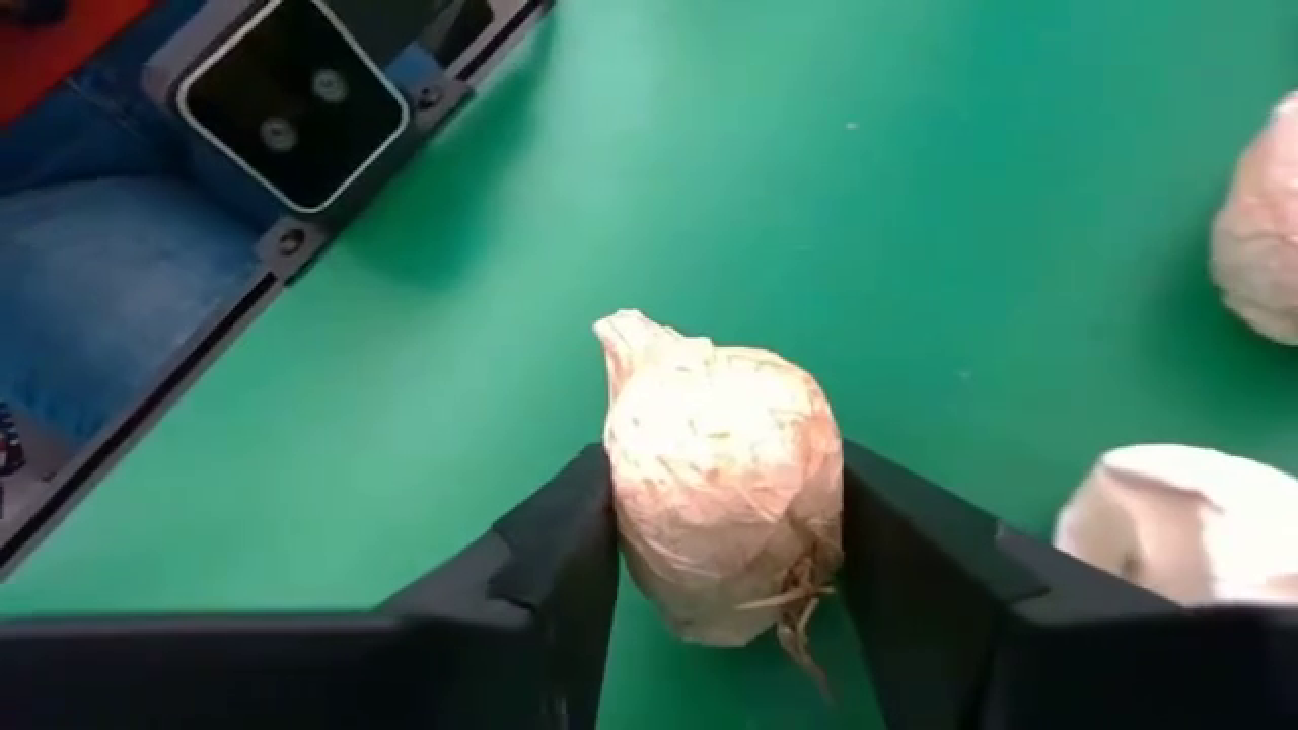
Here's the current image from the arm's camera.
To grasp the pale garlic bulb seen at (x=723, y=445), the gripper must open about 1.2 in.
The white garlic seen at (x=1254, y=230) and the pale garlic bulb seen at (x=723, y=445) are 3.2 in apart.
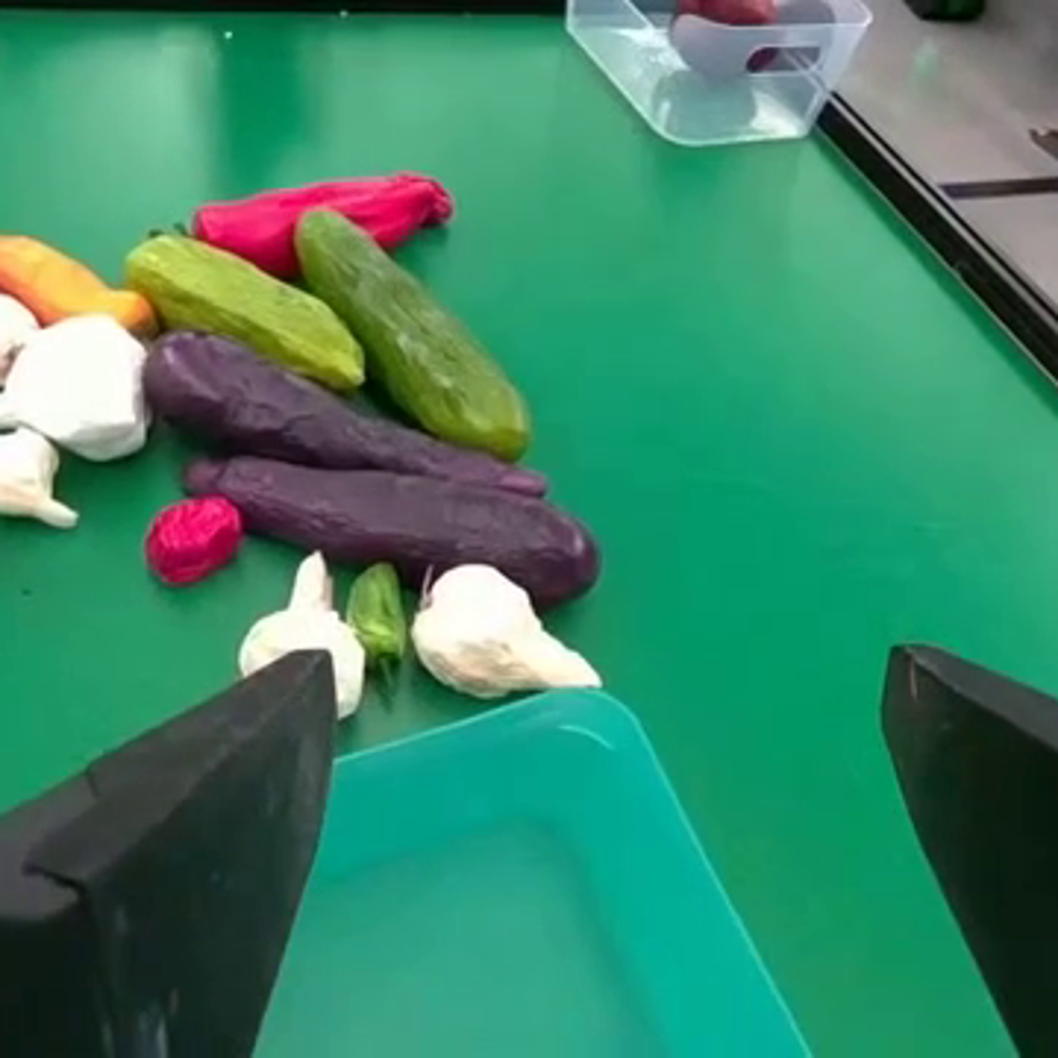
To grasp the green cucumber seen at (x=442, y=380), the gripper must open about 1.6 in.
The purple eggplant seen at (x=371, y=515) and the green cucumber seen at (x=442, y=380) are 3.0 in apart.
